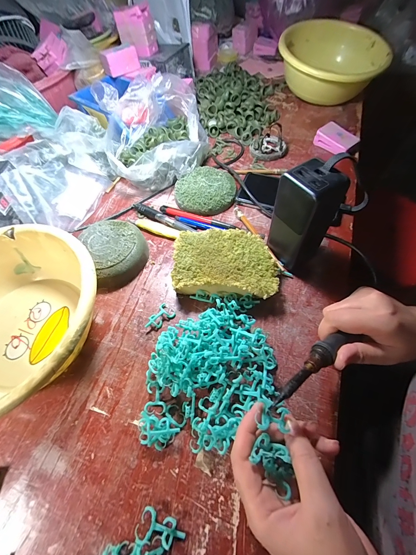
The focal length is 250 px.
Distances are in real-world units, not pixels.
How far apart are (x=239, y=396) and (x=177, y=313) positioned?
0.410 feet

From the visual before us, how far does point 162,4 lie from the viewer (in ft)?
2.121

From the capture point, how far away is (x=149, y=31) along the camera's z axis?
550 millimetres

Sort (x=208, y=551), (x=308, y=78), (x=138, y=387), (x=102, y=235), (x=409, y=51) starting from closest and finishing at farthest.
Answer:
(x=208, y=551), (x=138, y=387), (x=102, y=235), (x=308, y=78), (x=409, y=51)

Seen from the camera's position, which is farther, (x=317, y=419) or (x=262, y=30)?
(x=262, y=30)

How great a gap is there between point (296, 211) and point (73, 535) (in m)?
0.373

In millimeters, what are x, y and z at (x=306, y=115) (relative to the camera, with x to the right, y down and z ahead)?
(221, -363, 554)

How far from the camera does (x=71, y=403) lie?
278 mm

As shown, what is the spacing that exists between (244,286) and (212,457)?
180mm

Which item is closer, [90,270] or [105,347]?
[90,270]

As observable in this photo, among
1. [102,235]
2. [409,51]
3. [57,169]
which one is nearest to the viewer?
[102,235]

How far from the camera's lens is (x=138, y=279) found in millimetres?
356

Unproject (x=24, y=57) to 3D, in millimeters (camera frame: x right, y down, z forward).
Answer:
(-378, -453, 508)

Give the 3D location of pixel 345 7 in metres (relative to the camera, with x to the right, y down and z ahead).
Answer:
(0.377, -0.737, 0.675)

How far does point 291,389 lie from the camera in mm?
204

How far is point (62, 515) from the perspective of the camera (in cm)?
22.9

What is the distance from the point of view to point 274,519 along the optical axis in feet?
0.581

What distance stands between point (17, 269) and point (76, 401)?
210mm

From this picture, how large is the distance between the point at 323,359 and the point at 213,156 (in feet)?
1.388

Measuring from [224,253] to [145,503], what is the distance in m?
0.269

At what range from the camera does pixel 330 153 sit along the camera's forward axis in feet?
1.578

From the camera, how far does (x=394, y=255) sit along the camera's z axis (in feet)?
2.117

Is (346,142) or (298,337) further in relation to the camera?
(346,142)
